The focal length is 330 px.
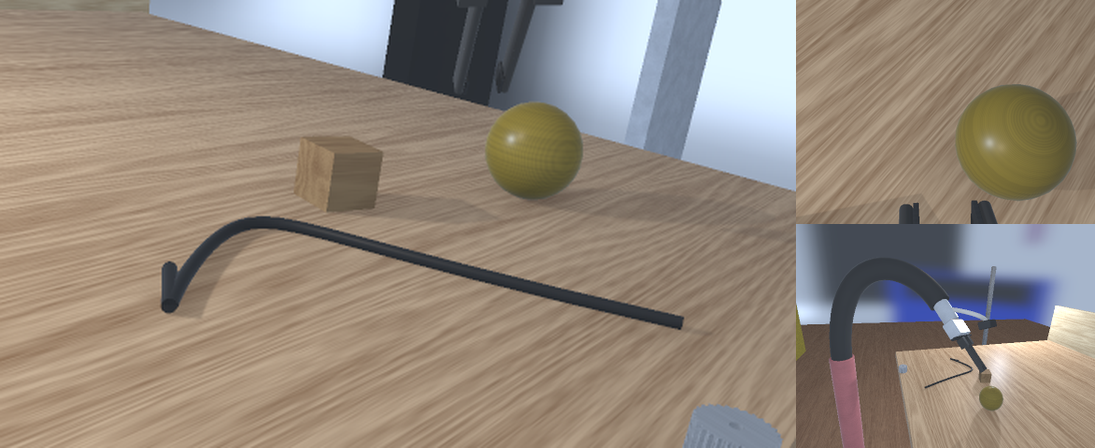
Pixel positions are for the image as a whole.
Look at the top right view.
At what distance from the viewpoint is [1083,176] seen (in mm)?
237

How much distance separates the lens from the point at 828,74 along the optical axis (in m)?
0.22

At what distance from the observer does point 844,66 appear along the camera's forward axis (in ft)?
0.74

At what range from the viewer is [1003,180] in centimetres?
17.0

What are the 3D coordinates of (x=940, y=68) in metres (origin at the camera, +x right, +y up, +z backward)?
(-0.004, 0.033, -0.244)

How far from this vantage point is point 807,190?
189mm

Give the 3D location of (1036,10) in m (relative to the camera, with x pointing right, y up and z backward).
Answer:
(0.078, 0.088, -0.291)

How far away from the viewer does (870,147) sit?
0.21 metres

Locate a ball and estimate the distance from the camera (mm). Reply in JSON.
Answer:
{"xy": [1015, 142], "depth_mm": 163}

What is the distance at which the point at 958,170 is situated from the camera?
8.53 inches

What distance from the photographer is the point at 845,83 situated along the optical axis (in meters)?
0.22

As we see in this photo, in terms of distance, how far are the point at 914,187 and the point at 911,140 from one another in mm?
30

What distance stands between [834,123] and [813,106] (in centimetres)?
1.9
